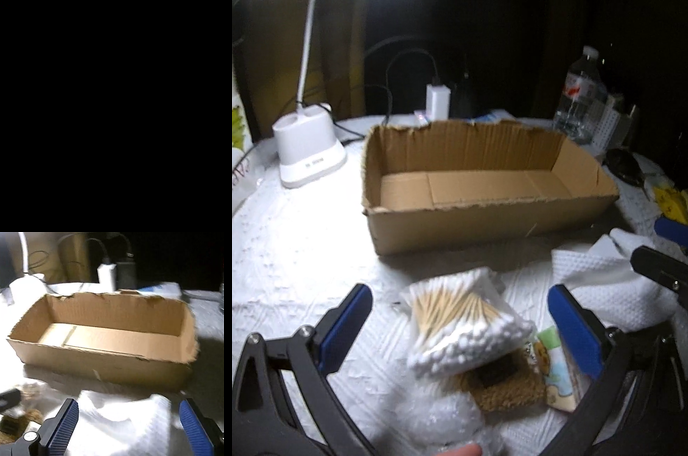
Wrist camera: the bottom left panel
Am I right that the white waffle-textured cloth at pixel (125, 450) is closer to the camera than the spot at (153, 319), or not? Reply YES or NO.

YES

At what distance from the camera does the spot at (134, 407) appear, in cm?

~16.0 centimeters

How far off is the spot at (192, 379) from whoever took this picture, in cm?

~23.0 centimeters

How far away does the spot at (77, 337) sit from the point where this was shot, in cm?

~31.9 centimeters

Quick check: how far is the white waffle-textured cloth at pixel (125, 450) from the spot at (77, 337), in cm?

~23.6 centimeters

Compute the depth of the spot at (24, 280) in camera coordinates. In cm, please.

~39.9 centimeters

